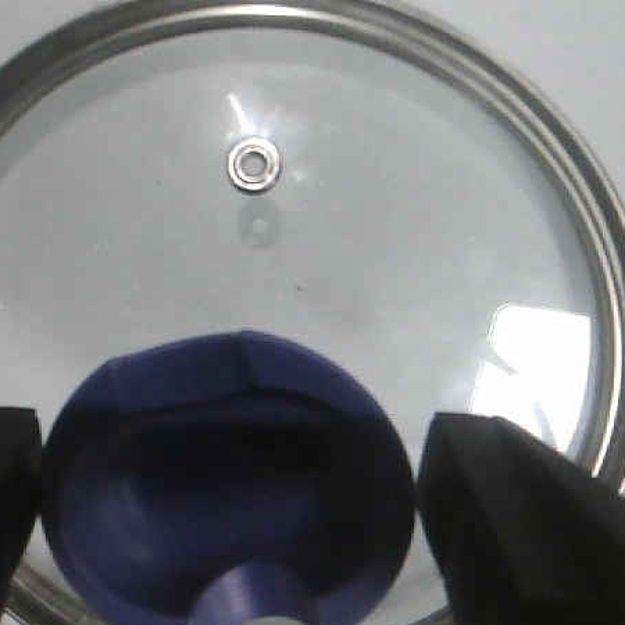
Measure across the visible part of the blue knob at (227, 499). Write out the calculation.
Physical span: about 5.0 cm
Edge pixels: (203, 336), (245, 622)
Apparent span = sqrt((245 - 203)^2 + (622 - 336)^2) = 289 px
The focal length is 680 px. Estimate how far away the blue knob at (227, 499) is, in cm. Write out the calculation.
Depth = focal length * physical span / apparent span = 680 * 5.0 / 289 = 11.8 cm
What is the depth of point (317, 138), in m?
0.150
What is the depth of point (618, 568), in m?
0.073
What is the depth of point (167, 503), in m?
0.116
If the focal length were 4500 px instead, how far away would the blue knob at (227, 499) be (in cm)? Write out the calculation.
Depth = focal length * physical span / apparent span = 4500 * 5.0 / 289 = 77.9 cm
